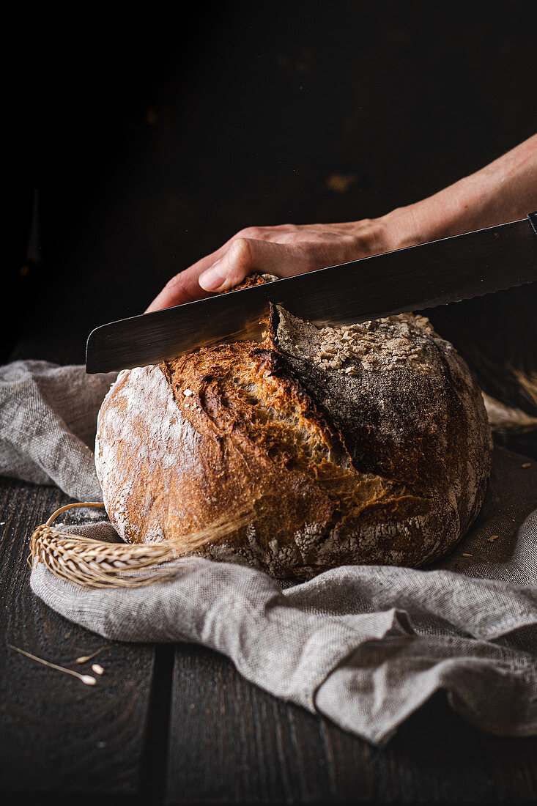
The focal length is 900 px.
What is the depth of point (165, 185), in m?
0.708
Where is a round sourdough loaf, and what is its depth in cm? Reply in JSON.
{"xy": [298, 449], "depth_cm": 46.4}
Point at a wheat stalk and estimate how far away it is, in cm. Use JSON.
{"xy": [115, 556], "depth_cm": 45.1}
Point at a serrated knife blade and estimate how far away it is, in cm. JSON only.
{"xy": [331, 297], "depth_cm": 51.0}
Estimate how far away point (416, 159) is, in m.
0.708
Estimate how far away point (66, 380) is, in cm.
64.3
